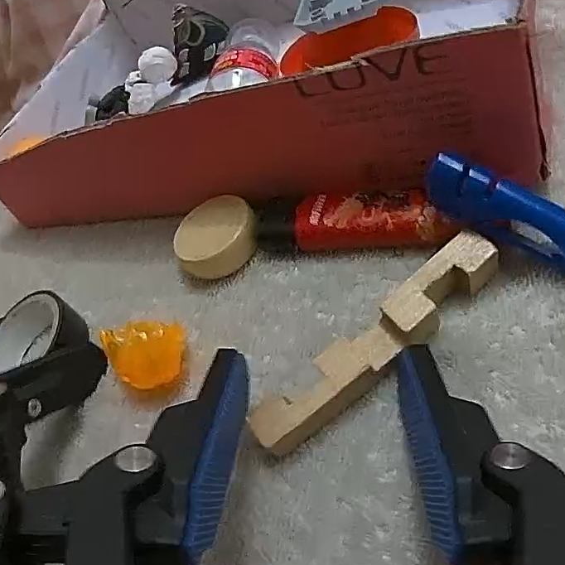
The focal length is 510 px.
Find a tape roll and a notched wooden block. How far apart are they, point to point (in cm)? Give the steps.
Tape roll: at (31, 334), depth: about 17.5 cm
Notched wooden block: at (374, 346), depth: about 12.2 cm
Gap in the image plane: about 13.0 cm
Depth gap = 17.5 - 12.2 = 5.3 cm
Total distance = sqrt(gap in the image plane^2 + depth gap^2) = sqrt(13.0^2 + 5.3^2) = 14.0 cm
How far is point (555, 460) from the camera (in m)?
0.092
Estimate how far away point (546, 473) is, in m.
0.069
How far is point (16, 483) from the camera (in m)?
0.098
